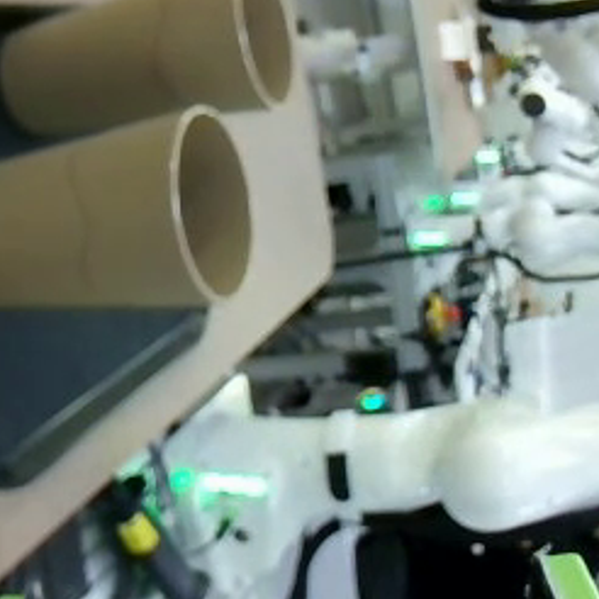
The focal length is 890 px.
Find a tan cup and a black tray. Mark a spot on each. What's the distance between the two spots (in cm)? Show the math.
Tan cup: pixel (196, 40), depth ≈ 43.8 cm
Black tray: pixel (15, 381), depth ≈ 49.5 cm
Difference across the image ≈ 20.7 cm
Depth difference = 49.5 - 43.8 = 5.7 cm
Straight-line distance = √(difference across the image² + depth difference²) = √(20.7² + 5.7²) = 21.5 cm
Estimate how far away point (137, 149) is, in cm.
35.6
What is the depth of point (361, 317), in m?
2.73
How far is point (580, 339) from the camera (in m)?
2.36
